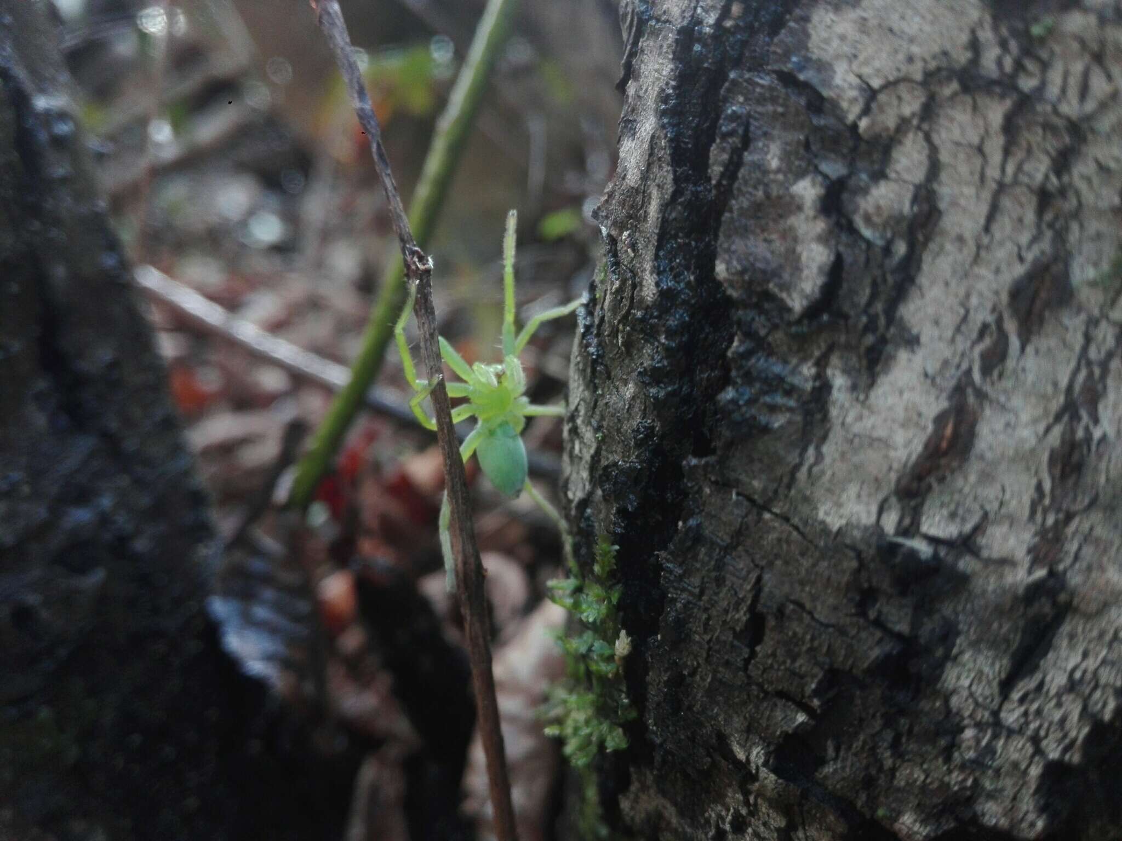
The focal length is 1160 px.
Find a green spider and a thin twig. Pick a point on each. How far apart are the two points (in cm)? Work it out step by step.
Green spider: at (488, 403), depth ≈ 10.9 cm
Thin twig: at (292, 353), depth ≈ 17.0 cm
Offset across the image ≈ 3.4 cm
Depth offset = 17.0 - 10.9 = 6.1 cm
Straight-line distance = sqrt(offset across the image^2 + depth offset^2) = sqrt(3.4^2 + 6.1^2) = 7.0 cm
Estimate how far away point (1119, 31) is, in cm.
6.9
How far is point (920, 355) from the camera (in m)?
0.072
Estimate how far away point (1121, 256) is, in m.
0.069
